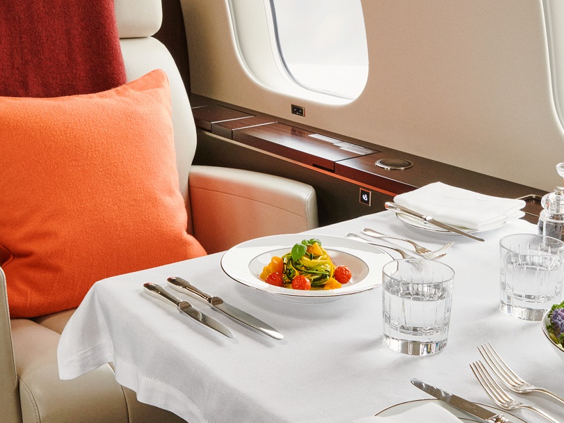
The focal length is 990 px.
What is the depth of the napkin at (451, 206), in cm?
163.5
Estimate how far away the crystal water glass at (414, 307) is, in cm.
119.0
